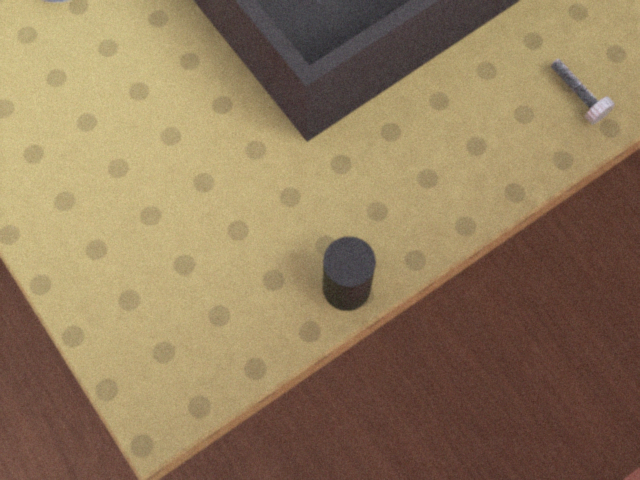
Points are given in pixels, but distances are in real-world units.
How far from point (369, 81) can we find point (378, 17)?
6.8 centimetres

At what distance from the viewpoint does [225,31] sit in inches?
24.88

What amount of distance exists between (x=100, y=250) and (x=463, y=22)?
0.273 meters

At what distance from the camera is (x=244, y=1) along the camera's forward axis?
1.867ft

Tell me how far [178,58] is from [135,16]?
0.145ft

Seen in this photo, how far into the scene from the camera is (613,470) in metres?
1.356

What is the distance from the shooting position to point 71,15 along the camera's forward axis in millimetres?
652

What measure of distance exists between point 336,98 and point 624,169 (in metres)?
1.027

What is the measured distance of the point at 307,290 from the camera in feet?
1.931

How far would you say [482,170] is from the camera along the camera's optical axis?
2.019 feet

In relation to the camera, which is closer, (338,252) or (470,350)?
(338,252)

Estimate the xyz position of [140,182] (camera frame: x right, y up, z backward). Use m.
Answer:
(-0.114, 0.036, -0.612)

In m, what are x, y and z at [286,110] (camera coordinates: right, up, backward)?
(-0.021, 0.083, -0.618)

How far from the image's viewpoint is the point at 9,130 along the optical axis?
62.3cm

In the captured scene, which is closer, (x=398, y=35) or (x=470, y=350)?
(x=398, y=35)

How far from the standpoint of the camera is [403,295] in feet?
1.929

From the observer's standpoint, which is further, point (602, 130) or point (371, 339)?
point (371, 339)
